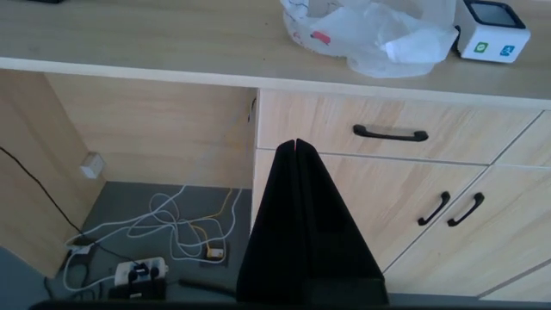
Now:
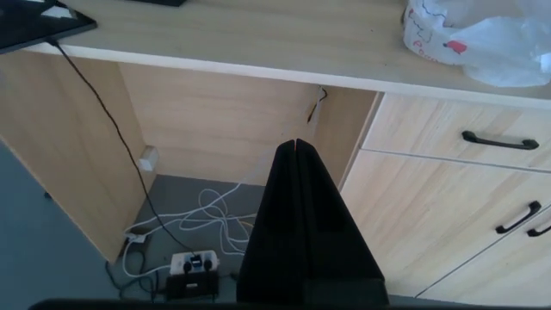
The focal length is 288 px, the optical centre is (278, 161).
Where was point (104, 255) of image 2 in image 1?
[41, 271]
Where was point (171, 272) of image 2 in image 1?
[116, 283]
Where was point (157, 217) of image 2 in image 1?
[101, 226]
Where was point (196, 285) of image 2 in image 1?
[140, 295]
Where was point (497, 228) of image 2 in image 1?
[418, 220]
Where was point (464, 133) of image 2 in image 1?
[354, 128]
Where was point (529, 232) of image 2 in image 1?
[448, 221]
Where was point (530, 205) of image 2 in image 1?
[442, 195]
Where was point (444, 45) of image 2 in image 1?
[311, 36]
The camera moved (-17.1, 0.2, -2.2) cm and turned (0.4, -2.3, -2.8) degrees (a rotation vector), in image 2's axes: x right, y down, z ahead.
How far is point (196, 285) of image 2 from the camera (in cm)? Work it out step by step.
In image 1: (140, 295)
Lens distortion: small
Corrected for the turn = (140, 295) rotated by (-0.4, 2.3, 2.8) degrees = (147, 288)
Shift in x = 147 - 196 = -49 px
Pixels from centre = 147 - 278 = -131 px
Depth = (focal length * move right - pixels from centre * move ahead) / shift = (288 * (-17.1) - (-131) * (-2.2)) / (-49) = (-4924.8 - 288.2) / (-49) = -5213 / (-49) = 106.4 cm
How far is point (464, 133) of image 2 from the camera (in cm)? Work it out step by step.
In image 1: (354, 128)
Lens distortion: small
Corrected for the turn = (354, 128) rotated by (-0.4, 2.3, 2.8) degrees = (368, 134)
Shift in x = 368 - 464 = -96 px
Pixels from centre = 368 - 278 = 90 px
Depth = (focal length * move right - pixels from centre * move ahead) / shift = (288 * (-17.1) - 90 * (-2.2)) / (-96) = (-4924.8 - (-198)) / (-96) = -4726.8 / (-96) = 49.2 cm
